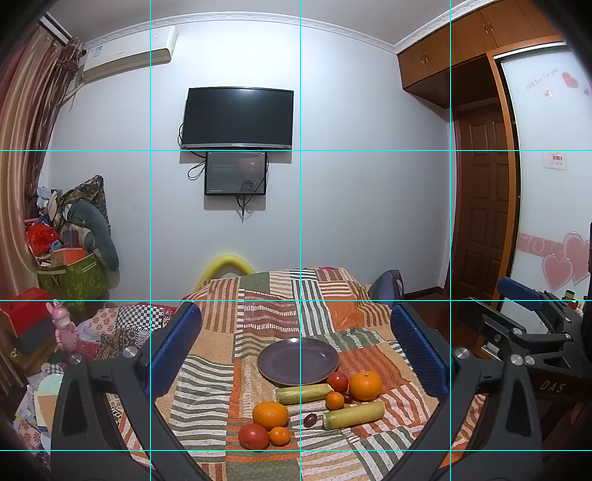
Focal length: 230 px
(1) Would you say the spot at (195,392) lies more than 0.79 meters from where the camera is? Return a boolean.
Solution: False
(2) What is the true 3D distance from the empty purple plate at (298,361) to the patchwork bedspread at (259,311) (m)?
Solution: 0.23 meters.
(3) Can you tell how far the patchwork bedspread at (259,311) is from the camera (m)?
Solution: 0.68 meters.
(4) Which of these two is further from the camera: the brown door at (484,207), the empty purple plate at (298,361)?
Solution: The brown door.
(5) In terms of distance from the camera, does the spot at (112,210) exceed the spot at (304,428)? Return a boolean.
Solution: True
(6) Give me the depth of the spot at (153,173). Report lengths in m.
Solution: 1.26 meters.
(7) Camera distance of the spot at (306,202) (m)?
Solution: 1.58 meters.
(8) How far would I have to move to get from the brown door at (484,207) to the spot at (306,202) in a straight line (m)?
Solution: 1.67 meters.
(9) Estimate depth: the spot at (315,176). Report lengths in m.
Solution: 1.56 meters.
